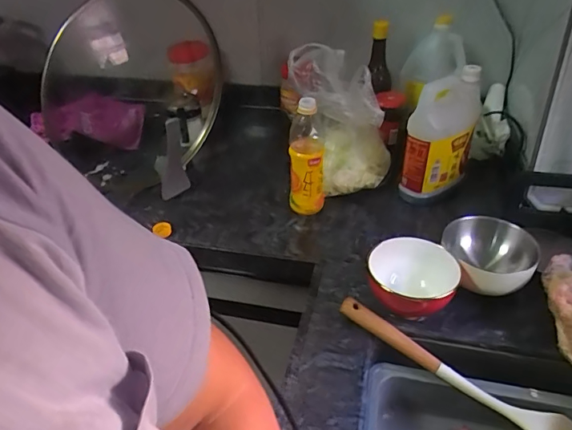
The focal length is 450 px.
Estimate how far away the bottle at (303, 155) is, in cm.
81.0
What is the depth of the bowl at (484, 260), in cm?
67.5
